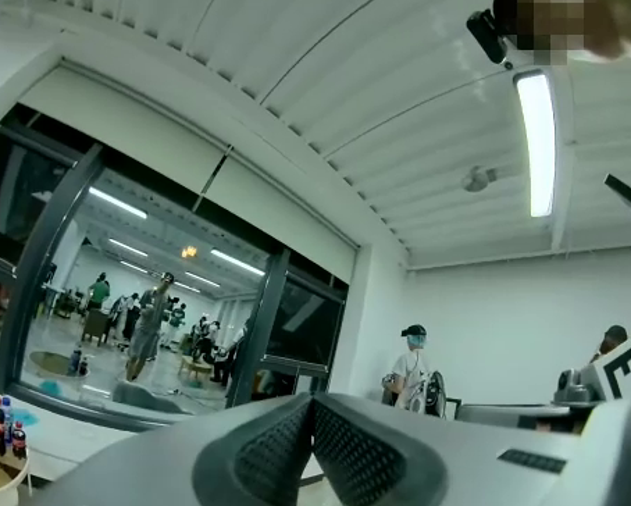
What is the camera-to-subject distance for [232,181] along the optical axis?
1572 millimetres

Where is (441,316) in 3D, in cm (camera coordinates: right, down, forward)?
(163.2, 76.3, 238.8)

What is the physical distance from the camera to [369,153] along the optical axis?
1761 mm

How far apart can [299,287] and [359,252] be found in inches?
36.90

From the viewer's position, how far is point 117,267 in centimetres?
411.8

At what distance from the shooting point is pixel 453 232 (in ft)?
7.55

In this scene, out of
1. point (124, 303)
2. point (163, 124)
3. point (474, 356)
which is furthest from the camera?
point (124, 303)

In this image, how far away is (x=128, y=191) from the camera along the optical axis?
2794 millimetres

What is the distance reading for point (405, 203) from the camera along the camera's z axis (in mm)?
2155

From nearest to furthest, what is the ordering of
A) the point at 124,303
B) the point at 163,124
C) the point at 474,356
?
1. the point at 163,124
2. the point at 474,356
3. the point at 124,303

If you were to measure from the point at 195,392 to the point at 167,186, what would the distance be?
3.36 metres

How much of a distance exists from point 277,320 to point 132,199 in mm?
3377

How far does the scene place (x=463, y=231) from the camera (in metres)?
2.22

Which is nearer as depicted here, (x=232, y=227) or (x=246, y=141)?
(x=246, y=141)

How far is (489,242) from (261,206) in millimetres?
2648

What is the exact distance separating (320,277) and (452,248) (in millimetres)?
1849

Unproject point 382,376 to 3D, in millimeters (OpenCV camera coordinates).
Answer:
(810, 1412, 2115)

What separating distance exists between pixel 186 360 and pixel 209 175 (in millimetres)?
3797

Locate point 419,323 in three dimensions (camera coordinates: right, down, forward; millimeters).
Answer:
(1398, 899, 2533)

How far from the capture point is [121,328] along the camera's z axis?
385.4cm

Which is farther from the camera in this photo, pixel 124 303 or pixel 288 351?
pixel 124 303

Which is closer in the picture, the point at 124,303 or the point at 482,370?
the point at 482,370

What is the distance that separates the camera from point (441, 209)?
2.06 meters
